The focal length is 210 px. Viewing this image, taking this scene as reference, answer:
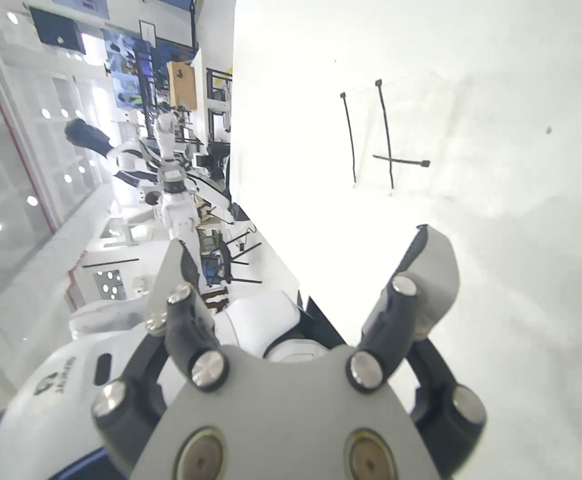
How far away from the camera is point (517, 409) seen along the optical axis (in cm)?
14.2

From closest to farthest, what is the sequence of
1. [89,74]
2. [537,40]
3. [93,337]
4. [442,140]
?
[537,40] → [442,140] → [93,337] → [89,74]

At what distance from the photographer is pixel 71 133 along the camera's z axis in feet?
4.46

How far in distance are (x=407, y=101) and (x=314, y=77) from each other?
0.18 meters

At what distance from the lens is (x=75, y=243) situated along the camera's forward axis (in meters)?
4.02

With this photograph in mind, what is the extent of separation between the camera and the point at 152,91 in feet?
11.61

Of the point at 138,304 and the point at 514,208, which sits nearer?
the point at 514,208

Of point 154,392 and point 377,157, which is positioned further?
point 377,157

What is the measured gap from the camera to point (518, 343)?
14.0 centimetres

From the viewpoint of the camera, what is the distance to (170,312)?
76mm

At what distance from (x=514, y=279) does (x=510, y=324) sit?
3.2cm

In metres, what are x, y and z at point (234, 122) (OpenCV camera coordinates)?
(-0.239, -0.354, 0.695)

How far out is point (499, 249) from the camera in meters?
0.15

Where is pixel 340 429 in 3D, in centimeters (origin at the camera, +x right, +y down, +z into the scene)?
(0.9, 4.8, 4.8)

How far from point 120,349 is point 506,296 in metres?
0.67

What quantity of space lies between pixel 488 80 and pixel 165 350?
9.70 inches

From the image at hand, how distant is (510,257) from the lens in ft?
0.46

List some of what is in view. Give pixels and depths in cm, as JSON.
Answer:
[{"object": "table", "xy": [478, 68], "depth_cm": 14.7}]
